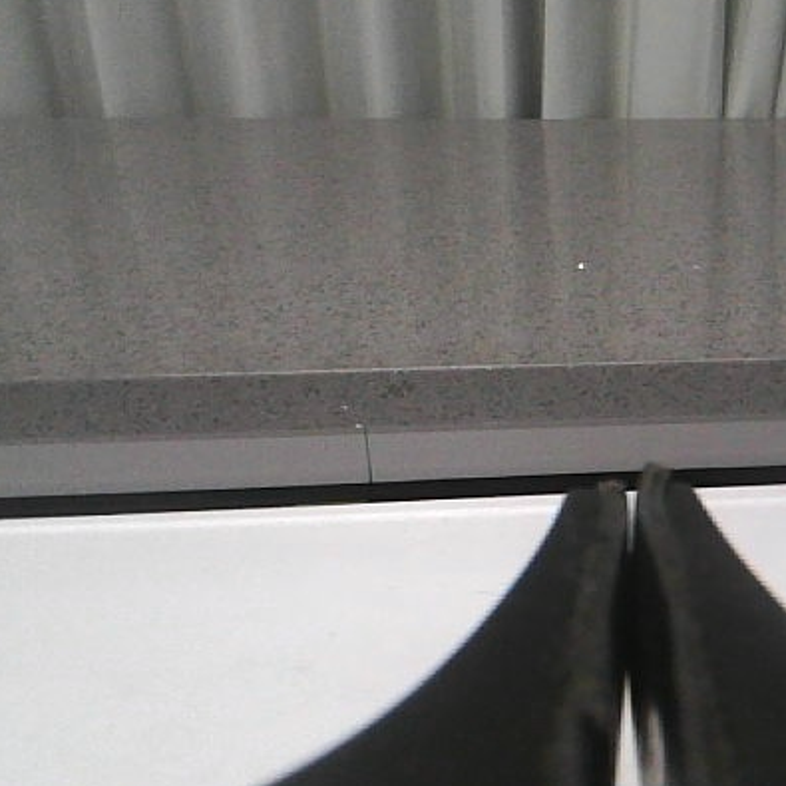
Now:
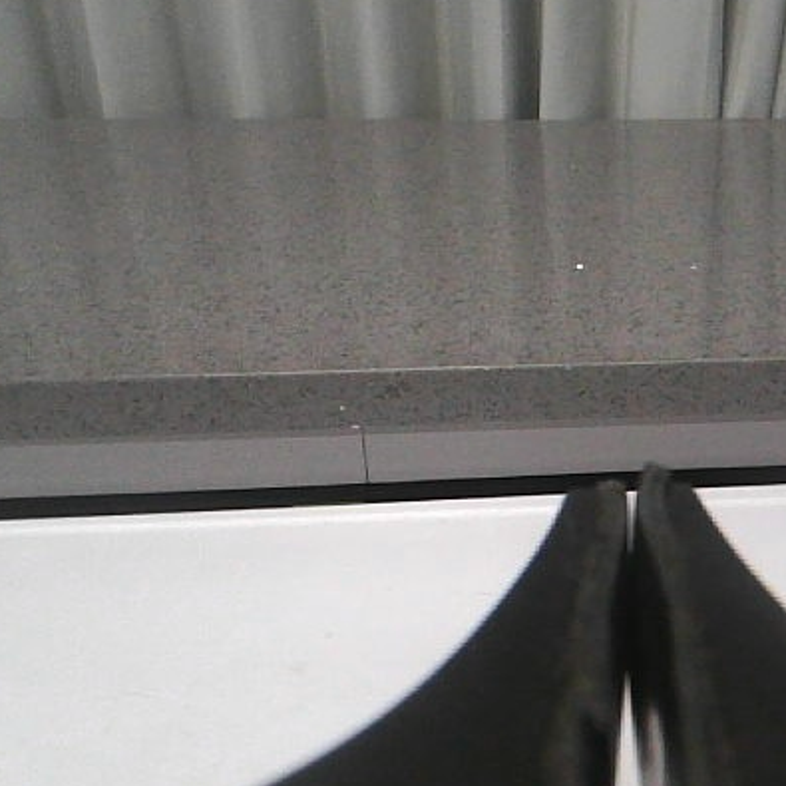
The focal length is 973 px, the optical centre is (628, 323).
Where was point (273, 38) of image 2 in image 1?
[275, 38]
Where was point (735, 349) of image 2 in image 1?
[738, 349]
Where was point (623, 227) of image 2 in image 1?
[626, 227]
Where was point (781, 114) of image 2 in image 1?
[783, 114]
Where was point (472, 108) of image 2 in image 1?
[474, 107]
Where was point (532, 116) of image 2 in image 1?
[534, 115]
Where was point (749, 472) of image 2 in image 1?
[751, 472]
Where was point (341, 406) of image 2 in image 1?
[344, 406]
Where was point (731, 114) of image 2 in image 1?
[733, 113]
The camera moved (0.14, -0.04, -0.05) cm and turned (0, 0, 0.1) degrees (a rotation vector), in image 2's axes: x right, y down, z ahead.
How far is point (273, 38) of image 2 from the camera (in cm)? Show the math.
Match in image 1: (275, 38)
Lens distortion: small
Without the rotation = (275, 38) rotated by (0, 0, -0.1) degrees = (275, 39)
Parallax in x = 275 - 273 = 2 px, too small to triangulate
Depth by eye ~ 109.6 cm
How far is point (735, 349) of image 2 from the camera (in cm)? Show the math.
Match in image 1: (738, 349)
Lens distortion: small
Without the rotation = (738, 349) rotated by (0, 0, -0.1) degrees = (738, 349)
Parallax in x = 738 - 735 = 3 px, too small to triangulate
Depth by eye ~ 60.4 cm
